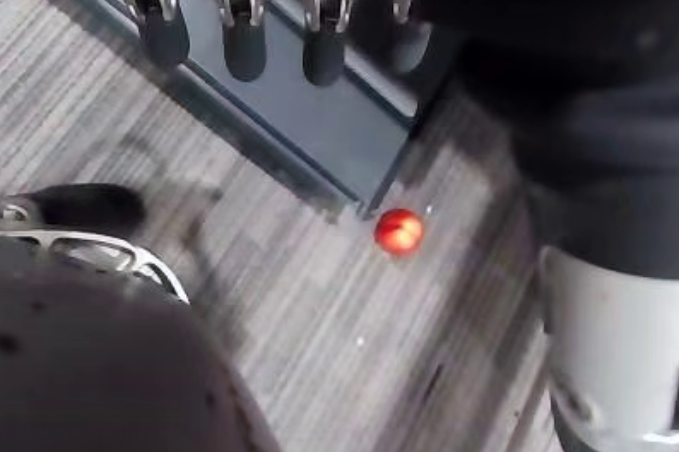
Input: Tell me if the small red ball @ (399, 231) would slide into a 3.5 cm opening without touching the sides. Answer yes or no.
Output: No
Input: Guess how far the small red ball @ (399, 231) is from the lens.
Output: I'd estimate 0.516 m.
